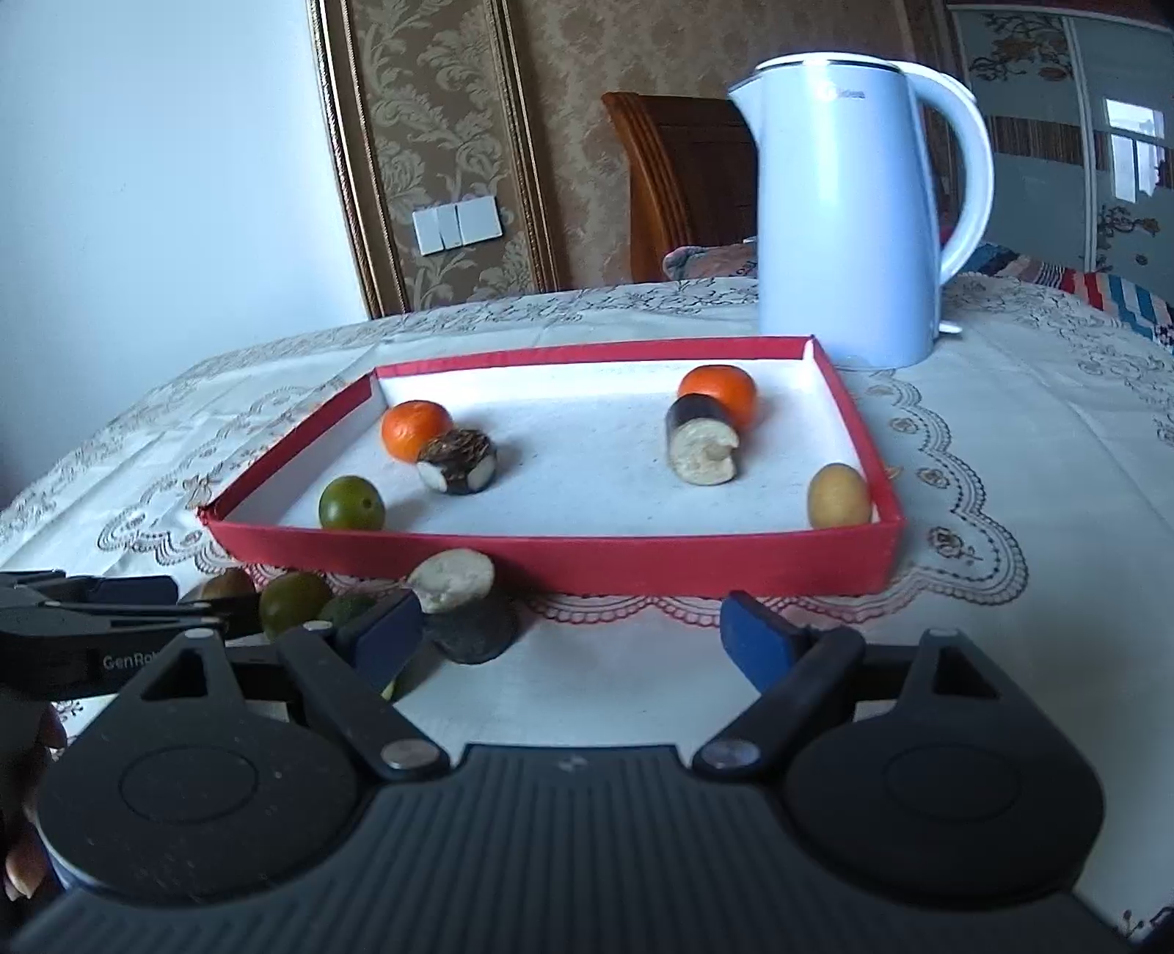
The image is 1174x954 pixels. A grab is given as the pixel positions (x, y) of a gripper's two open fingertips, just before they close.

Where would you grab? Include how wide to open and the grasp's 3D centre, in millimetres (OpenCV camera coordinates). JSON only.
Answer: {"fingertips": [[404, 491], [517, 457]], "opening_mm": 64, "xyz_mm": [-57, 6, 290]}

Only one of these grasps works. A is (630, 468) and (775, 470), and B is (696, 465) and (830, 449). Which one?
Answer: A

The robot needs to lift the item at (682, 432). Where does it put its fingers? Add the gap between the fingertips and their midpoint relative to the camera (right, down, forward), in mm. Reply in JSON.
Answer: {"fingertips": [[646, 460], [755, 455]], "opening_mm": 54, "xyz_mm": [64, -3, 260]}

